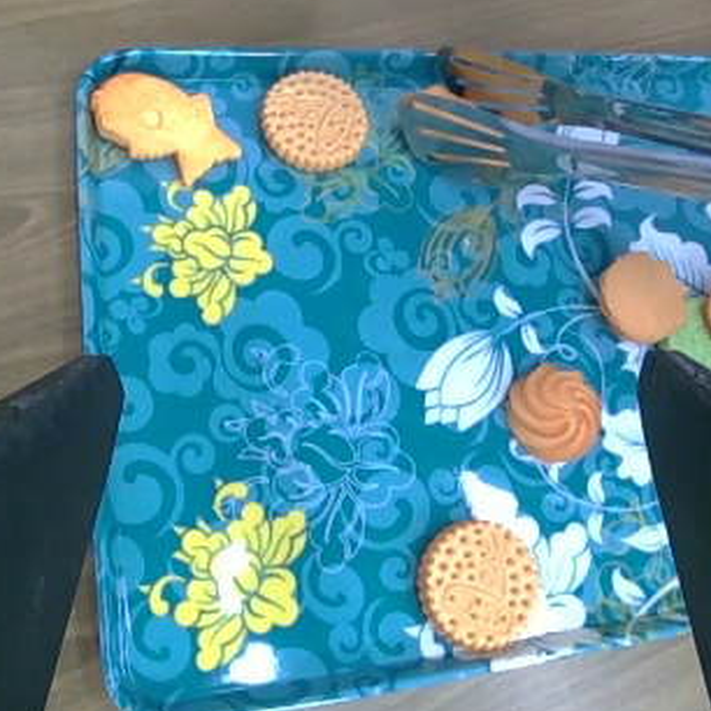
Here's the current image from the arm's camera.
Prompt: Would the gripper, opening to 1 in, be wide enough for the swirl located at [551, 405]? Answer in JSON.
Response: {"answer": false}

Prompt: To place the swirl located at [551, 405] at the glossy teal floral tray located at [319, 340], which direction across the image would it travel, left or right? Answer in JSON.
Response: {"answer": "left"}

